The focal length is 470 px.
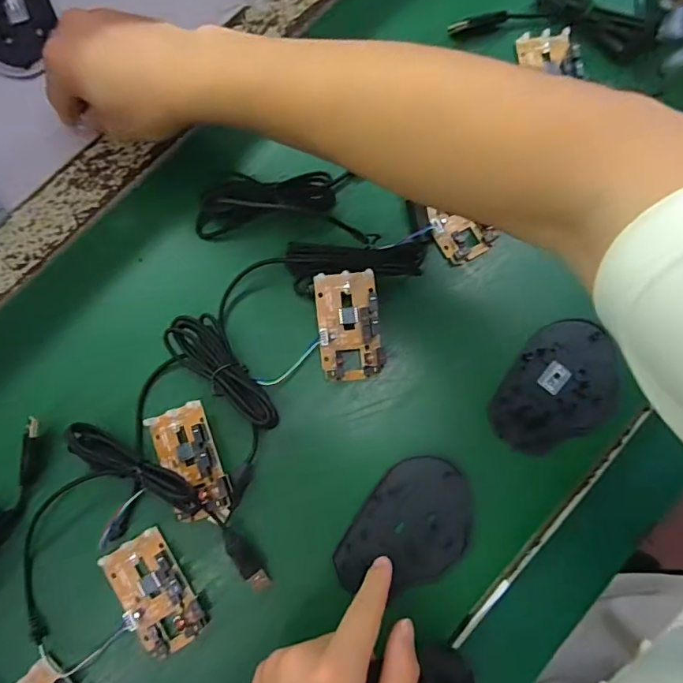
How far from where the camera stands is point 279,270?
1.221 feet

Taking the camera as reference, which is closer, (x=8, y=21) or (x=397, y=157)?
(x=397, y=157)

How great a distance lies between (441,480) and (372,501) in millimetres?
51

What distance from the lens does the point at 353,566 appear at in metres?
0.313

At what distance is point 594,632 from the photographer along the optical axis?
39.9 cm

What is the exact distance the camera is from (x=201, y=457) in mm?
309

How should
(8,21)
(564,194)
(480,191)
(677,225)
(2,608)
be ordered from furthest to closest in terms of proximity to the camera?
(8,21)
(2,608)
(480,191)
(564,194)
(677,225)

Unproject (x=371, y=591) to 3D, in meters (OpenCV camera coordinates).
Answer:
(0.018, 0.152, 0.269)

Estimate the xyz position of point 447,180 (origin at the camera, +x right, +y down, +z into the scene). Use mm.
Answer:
(53, -80, 247)

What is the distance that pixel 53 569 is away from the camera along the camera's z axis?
0.314 metres

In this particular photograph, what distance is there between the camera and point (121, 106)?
0.307m

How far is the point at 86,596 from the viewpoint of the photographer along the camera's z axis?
1.053ft

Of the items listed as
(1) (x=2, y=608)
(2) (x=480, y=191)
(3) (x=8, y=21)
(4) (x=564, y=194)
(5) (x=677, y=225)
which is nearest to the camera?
(5) (x=677, y=225)

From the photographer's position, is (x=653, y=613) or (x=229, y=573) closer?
(x=229, y=573)

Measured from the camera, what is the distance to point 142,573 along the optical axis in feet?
1.013

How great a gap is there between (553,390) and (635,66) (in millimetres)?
285

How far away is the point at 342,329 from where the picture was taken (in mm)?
348

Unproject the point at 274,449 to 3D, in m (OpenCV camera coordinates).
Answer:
(-0.050, 0.081, 0.332)

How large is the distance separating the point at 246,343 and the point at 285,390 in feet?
0.156

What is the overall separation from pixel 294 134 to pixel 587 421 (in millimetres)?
281

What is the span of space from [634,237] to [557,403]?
0.193 meters

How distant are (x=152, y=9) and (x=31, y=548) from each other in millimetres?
452

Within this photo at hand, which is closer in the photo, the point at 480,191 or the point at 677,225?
the point at 677,225
